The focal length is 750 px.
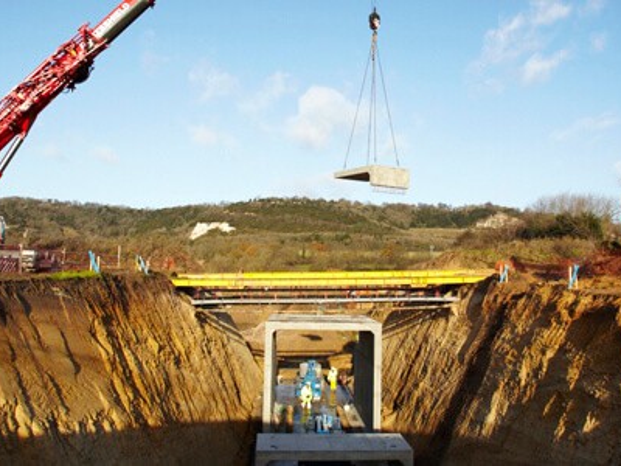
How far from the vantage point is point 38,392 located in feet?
44.3

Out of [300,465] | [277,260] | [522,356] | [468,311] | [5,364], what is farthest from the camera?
[277,260]

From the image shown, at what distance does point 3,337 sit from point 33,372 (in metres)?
0.90

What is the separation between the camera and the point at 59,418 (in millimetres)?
13490

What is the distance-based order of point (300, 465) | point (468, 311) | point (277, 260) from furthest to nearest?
point (277, 260) > point (468, 311) > point (300, 465)

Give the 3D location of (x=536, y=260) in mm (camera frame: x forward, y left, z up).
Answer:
(48947, -15004, -1810)

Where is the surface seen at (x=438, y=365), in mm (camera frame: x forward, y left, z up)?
(27286, -4722, -4886)

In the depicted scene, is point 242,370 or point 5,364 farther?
point 242,370

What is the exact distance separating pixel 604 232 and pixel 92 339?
53311 mm

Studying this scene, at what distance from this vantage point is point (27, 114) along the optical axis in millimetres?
22009

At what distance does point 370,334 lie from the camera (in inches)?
1196

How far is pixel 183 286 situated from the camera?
3096 centimetres

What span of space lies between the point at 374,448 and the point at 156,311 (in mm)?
8723

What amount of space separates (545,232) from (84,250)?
36689 mm

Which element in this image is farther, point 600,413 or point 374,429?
point 374,429

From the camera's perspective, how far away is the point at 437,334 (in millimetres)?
30285

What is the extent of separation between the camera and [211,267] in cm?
6412

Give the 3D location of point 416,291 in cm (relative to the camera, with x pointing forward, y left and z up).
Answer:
(3270, -470, -257)

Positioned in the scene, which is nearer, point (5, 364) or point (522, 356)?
point (5, 364)

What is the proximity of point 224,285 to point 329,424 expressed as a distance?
272 inches

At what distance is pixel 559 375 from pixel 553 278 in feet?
46.7

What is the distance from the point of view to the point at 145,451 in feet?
53.6

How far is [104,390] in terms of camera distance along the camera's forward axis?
1607cm
